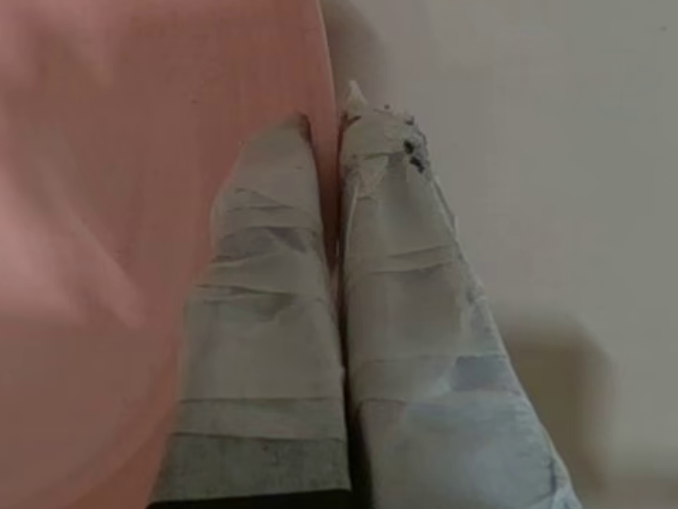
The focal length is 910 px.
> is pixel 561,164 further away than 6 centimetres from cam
yes
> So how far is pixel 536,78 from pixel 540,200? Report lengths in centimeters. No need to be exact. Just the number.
2
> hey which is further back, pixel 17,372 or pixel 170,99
pixel 17,372
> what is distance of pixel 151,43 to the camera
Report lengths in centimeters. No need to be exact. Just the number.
16
